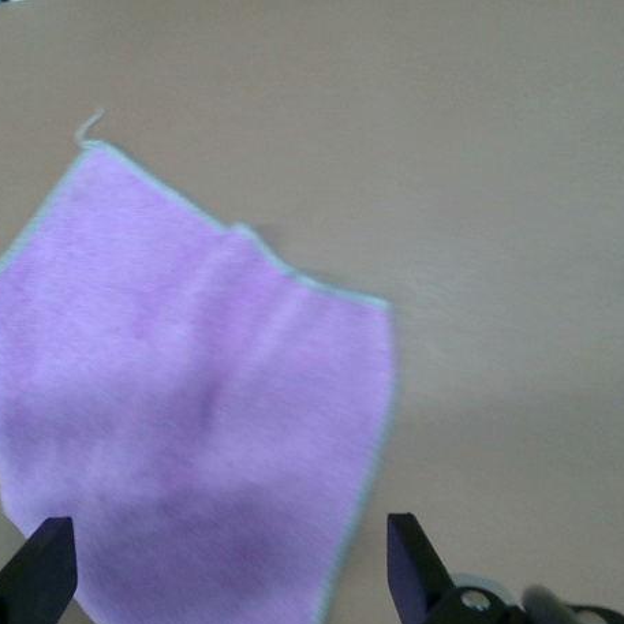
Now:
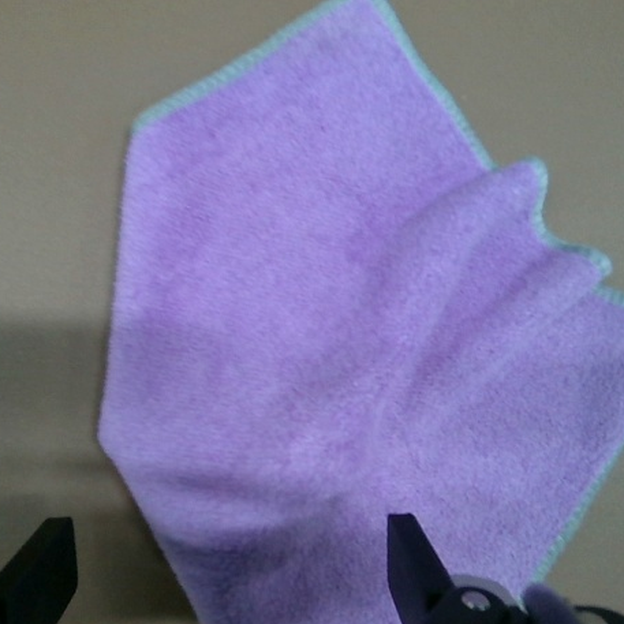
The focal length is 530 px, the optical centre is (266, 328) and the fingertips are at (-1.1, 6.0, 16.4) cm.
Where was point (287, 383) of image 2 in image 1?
[111, 439]
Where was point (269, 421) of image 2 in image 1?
[104, 469]
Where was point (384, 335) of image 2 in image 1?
[174, 383]
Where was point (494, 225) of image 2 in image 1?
[237, 275]
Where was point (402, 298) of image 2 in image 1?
[181, 352]
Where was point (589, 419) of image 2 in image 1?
[357, 394]
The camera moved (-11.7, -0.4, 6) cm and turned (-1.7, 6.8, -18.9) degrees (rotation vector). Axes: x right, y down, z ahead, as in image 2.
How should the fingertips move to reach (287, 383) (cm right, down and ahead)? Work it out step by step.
Match in image 1: (111, 439)
Lens distortion: small
Without the rotation = (111, 439) rotated by (1.7, -6.8, 18.9) degrees = (15, 359)
Disparity in x = 15 − 287 = -272 px
Pixels from centre = 15 − 266 = -251 px
Depth = (focal length × move right − pixels from centre × move ahead) ÷ disparity = (530 × (-11.7) − (-251) × 6) ÷ (-272) = (-6201 − (-1506)) ÷ (-272) = -4695 ÷ (-272) = 17.3 cm
Right of the camera = (x − centre x) × depth ÷ focal length = (287 − 266) × 17.3 ÷ 530 = 0.7 cm
Down from the camera = (y − centre y) × depth ÷ focal length = (383 − 328) × 17.3 ÷ 530 = 1.8 cm
Offset = (right, down, depth) − fingertips = (0.7, 1.8, 17.3) − (-1.1, 6.0, 16.4) = (1.8, -4.2, 0.9) cm
Between the fingers? no
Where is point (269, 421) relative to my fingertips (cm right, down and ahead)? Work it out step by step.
Match in image 1: (104, 469)
Lens distortion: small
Without the rotation = (104, 469) rotated by (1.7, -6.8, 18.9) degrees = (-2, 386)
Disparity in x = -2 − 269 = -271 px
Pixels from centre = -2 − 266 = -268 px
Depth = (focal length × move right − pixels from centre × move ahead) ÷ disparity = (530 × (-11.7) − (-268) × 6) ÷ (-271) = (-6201 − (-1608)) ÷ (-271) = -4593 ÷ (-271) = 16.9 cm
Right of the camera = (x − centre x) × depth ÷ focal length = (269 − 266) × 16.9 ÷ 530 = 0.1 cm
Down from the camera = (y − centre y) × depth ÷ focal length = (421 − 328) × 16.9 ÷ 530 = 3.0 cm
Offset = (right, down, depth) − fingertips = (0.1, 3.0, 16.9) − (-1.1, 6.0, 16.4) = (1.2, -3.0, 0.5) cm
Between the fingers? no
